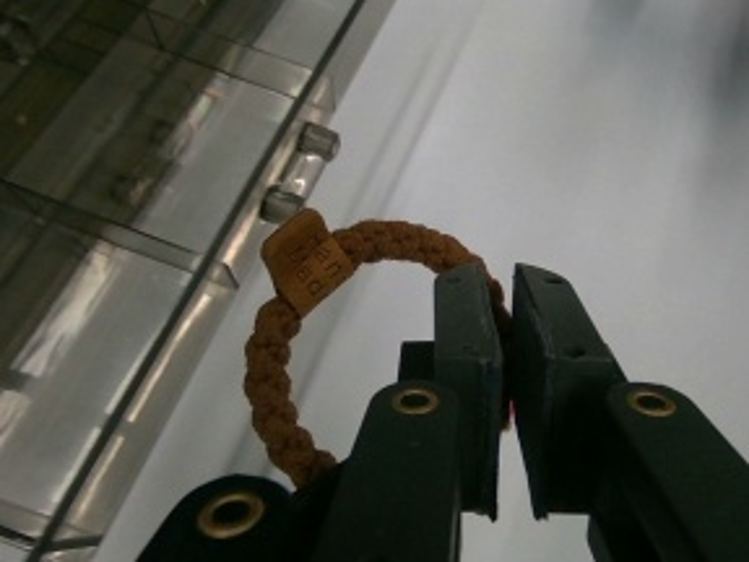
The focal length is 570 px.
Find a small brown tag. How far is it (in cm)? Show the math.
Location: (308, 261)
Edge pixels: (279, 231), (331, 290)
Size in the image = √((331 - 279)² + (290 - 231)²) = 79 px
Physical size ≈ 1.2 cm
Distance from the camera = focal length × physical size / size in the image = 570 × 1.2 / 79 = 8.7 cm
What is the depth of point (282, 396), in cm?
8.8
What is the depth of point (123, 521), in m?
0.17
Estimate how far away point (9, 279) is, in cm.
16.5
